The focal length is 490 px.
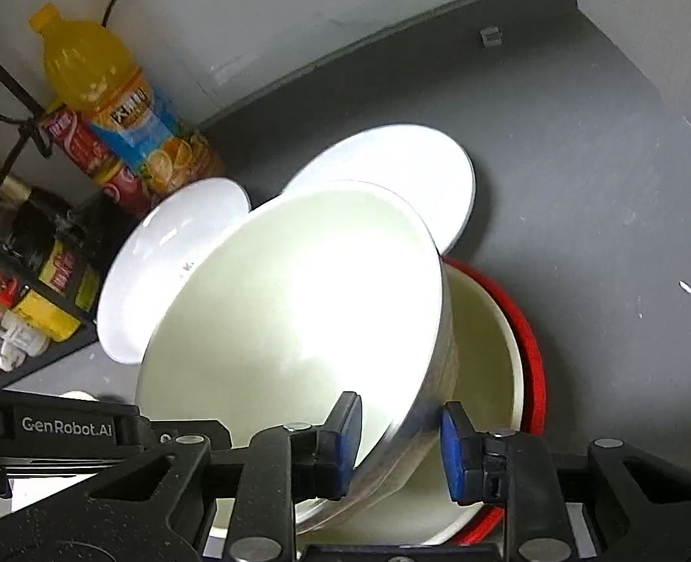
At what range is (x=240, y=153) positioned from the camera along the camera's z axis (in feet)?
1.789

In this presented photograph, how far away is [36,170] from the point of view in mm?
514

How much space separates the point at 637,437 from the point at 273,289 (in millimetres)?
199

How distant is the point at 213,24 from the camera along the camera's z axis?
43.9cm

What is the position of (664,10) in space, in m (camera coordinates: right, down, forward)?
(0.358, -0.321, 0.418)

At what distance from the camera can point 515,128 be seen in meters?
0.366

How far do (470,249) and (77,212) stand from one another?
0.464m

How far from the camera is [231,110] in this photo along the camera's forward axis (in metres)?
0.514

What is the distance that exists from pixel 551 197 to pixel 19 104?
56.8cm

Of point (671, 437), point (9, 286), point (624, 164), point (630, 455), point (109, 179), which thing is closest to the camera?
point (630, 455)

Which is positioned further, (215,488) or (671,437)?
(671,437)

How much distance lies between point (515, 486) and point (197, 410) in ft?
0.543

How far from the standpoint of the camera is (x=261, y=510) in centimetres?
6.7

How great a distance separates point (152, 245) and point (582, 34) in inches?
18.97

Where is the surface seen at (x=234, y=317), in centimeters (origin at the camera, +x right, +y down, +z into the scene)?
(-5.2, 1.7, 22.7)

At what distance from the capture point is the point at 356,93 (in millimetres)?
496

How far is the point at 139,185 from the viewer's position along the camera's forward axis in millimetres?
515

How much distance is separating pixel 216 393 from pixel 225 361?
16 mm

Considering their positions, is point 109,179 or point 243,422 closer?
point 243,422

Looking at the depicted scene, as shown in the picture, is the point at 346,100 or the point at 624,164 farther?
the point at 346,100

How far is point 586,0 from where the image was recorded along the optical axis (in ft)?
1.379

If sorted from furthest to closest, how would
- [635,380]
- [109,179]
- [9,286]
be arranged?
[109,179] → [9,286] → [635,380]

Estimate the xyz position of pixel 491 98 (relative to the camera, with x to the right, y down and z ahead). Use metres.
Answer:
(0.124, -0.161, 0.396)
